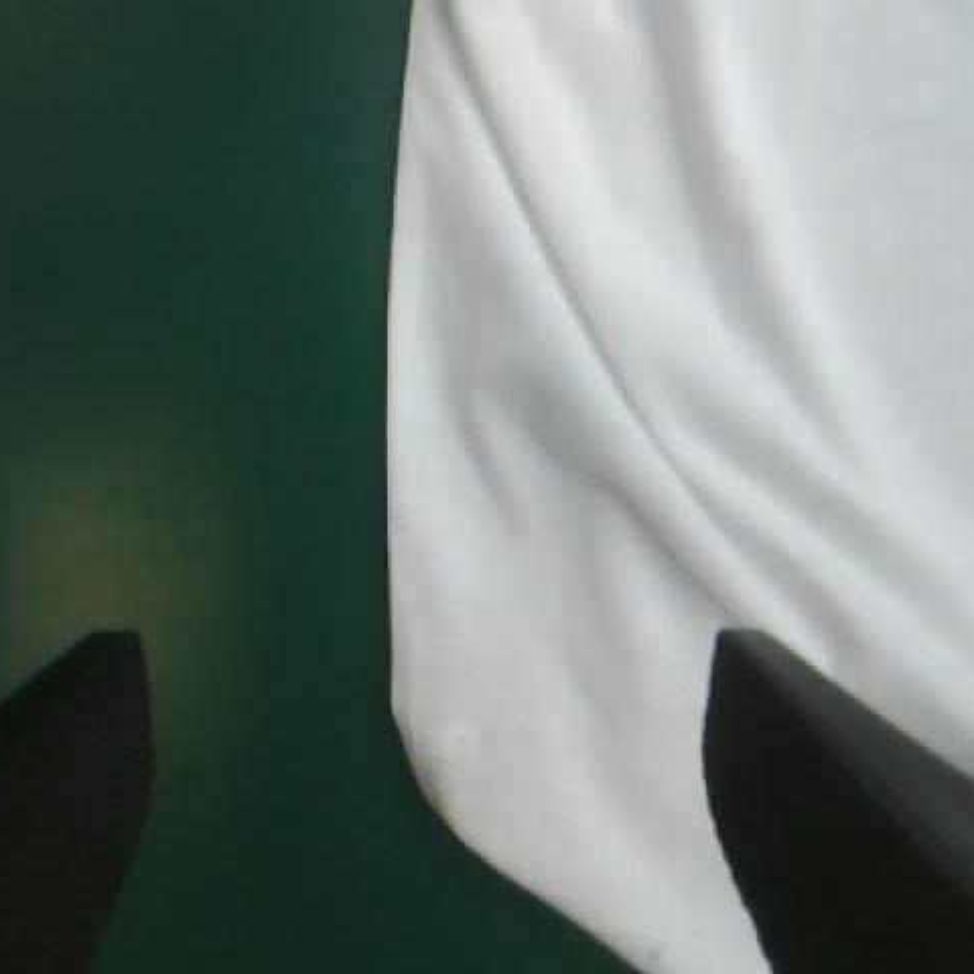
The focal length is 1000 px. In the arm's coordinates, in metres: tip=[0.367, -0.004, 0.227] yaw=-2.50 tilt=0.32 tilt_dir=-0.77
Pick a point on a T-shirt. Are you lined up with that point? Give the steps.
T-shirt: pixel (757, 366)
Going straight down, the gripper lands at: (457, 526)
Gap right in the picture ≈ 0.078 m
Gap up in the picture ≈ 0.041 m
Picture right, in the arm's axes = (cos(yaw), sin(yaw)) = (cos(-2.50), sin(-2.50)) = (-0.801, -0.598)
Picture up, in the arm's axes = (-sin(yaw), cos(yaw)) = (0.598, -0.801)
Move = gap right × picture right + gap up × picture up = 0.078 × (-0.801, -0.598) + 0.041 × (0.598, -0.801) = (-0.038, -0.079) m
Goal = tip + move = (0.367, -0.004) + (-0.038, -0.079) = (0.329, -0.083) m
Length of the move = √((-0.038)² + (-0.079)²) = 0.088 m
Lined up (within 0.02 m)? 0.088 ≥ 0.02, so no
